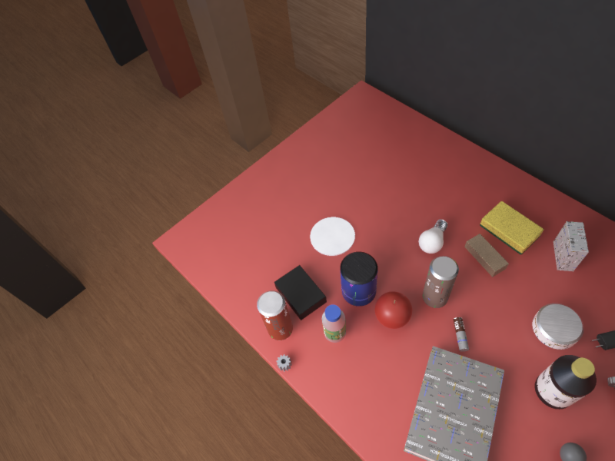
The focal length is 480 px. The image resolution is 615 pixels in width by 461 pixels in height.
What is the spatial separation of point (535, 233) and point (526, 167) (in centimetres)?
23.3

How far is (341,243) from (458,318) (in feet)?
0.985

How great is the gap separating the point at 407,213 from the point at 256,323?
1.420ft

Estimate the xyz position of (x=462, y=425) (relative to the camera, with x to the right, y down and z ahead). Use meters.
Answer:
(0.272, 0.342, 0.837)

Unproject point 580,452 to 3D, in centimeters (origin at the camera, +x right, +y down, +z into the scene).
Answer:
(45.2, 36.8, 78.9)

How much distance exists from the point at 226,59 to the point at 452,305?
4.242 ft

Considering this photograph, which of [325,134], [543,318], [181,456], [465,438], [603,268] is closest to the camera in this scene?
[465,438]

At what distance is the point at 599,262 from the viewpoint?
1.013m

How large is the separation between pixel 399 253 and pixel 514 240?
0.246 metres

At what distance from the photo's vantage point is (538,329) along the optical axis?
3.016ft

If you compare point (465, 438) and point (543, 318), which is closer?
point (465, 438)

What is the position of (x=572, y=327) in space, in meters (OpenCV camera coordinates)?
(0.504, 0.185, 0.907)

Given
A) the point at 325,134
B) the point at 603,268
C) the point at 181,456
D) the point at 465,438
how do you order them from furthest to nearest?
the point at 181,456, the point at 325,134, the point at 603,268, the point at 465,438

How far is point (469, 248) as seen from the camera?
1.046m

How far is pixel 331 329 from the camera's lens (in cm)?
91.0

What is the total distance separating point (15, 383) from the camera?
67.31 inches

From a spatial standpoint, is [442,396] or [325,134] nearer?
[442,396]

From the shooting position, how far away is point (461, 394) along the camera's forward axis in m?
0.865

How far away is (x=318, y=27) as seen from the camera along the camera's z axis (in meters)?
2.158

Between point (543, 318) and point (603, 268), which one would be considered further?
point (603, 268)

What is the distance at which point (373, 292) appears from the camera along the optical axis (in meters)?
0.976

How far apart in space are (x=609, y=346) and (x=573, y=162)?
1.365ft

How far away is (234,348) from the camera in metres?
1.706
